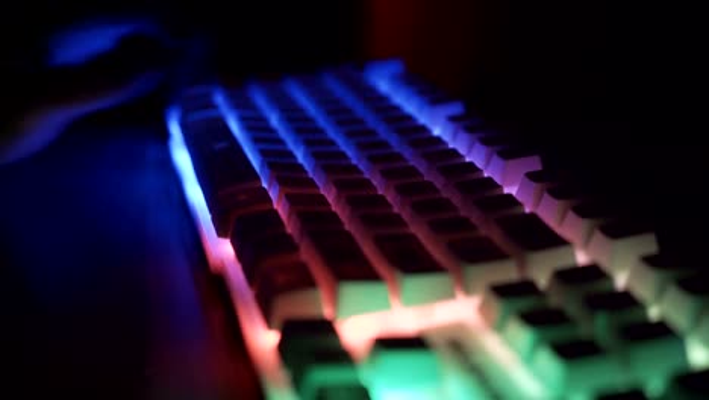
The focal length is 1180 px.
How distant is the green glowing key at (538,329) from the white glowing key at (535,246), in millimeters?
38mm.
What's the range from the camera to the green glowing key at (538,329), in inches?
11.3in.
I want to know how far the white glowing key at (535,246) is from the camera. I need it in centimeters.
32.0cm.
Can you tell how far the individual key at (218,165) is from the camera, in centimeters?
38.7cm.
